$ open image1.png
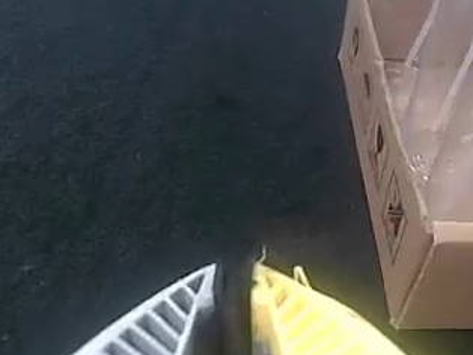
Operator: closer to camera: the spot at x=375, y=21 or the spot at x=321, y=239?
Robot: The spot at x=321, y=239
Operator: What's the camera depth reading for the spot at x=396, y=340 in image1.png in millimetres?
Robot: About 224 mm
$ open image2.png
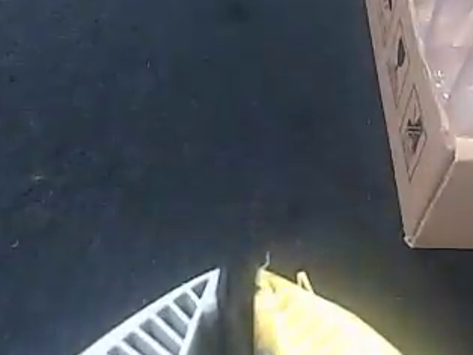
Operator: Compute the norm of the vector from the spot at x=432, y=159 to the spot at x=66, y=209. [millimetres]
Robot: About 115 mm
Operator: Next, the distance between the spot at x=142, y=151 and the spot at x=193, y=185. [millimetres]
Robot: About 22 mm
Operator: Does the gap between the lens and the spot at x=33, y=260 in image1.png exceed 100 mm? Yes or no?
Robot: Yes
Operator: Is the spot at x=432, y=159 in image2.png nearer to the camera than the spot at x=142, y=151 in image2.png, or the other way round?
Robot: The spot at x=432, y=159 in image2.png
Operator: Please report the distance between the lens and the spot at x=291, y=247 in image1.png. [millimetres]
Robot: About 247 mm
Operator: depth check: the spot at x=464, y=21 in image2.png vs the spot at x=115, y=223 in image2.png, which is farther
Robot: The spot at x=464, y=21 in image2.png
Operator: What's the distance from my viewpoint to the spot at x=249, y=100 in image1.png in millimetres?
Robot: About 299 mm
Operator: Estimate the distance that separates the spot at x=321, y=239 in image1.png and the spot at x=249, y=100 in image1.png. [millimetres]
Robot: About 80 mm
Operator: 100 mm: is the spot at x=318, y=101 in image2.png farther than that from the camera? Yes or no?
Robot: Yes
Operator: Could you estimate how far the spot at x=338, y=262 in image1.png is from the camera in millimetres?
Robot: About 243 mm
